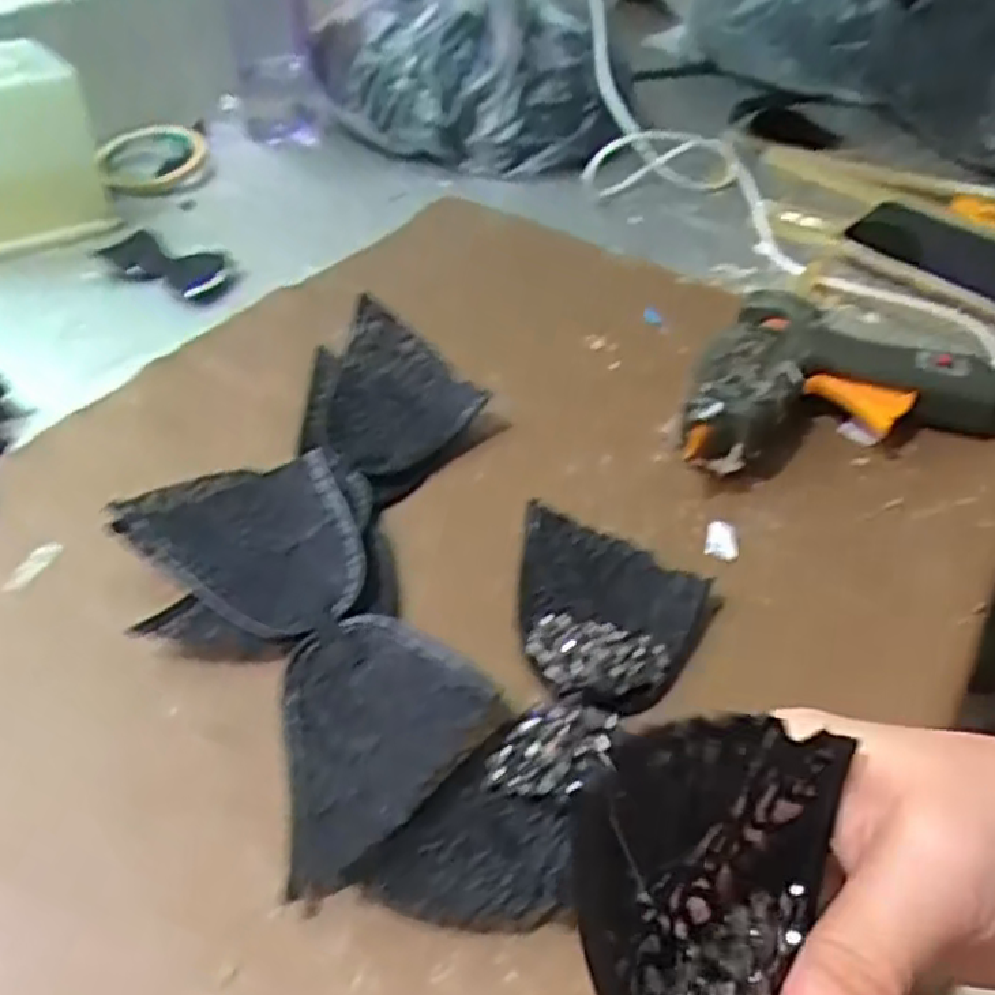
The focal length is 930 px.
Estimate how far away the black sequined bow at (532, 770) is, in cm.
37.9
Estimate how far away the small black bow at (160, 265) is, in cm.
64.1
